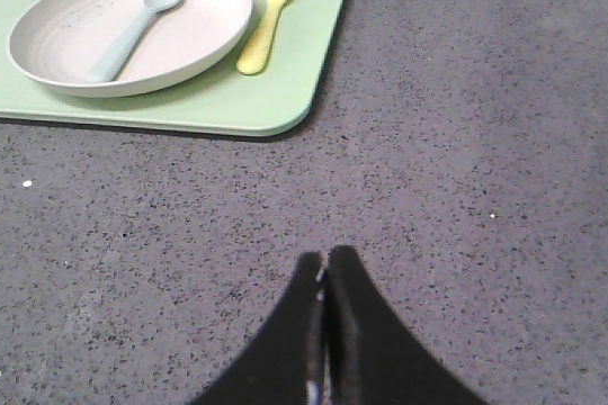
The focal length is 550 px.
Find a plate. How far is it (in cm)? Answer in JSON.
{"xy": [59, 39], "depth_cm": 47.9}
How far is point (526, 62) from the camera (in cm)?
43.1
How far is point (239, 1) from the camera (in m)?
0.49
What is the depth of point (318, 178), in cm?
35.4
